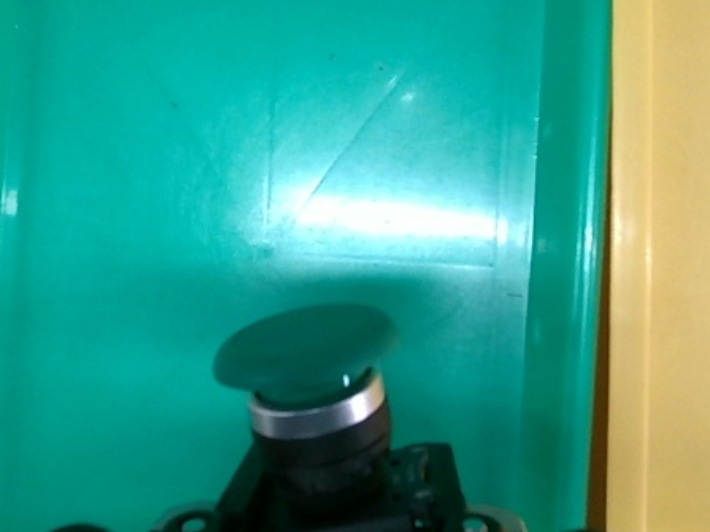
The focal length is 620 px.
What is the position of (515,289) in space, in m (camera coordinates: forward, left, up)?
(0.242, -0.064, -0.009)

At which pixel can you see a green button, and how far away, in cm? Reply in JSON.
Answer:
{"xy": [307, 351], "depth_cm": 13.8}

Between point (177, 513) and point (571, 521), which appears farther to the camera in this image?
point (571, 521)

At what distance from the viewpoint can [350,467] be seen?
0.125m

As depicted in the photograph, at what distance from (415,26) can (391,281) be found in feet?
0.338

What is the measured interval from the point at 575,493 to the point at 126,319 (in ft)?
0.605

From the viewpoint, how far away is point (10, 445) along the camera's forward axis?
0.838 ft

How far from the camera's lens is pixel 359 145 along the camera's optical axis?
0.245 metres

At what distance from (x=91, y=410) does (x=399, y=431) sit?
124 millimetres

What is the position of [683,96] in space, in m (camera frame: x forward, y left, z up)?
(0.237, -0.132, 0.068)

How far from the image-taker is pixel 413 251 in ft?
0.800

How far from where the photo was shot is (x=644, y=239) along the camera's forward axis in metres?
0.212

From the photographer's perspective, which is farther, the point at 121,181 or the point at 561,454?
the point at 121,181

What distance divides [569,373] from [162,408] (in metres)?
0.159

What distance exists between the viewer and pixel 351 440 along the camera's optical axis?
124mm

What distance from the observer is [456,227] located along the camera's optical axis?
24.3 centimetres

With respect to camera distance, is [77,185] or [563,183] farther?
[77,185]

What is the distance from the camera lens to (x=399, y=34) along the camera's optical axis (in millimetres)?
244
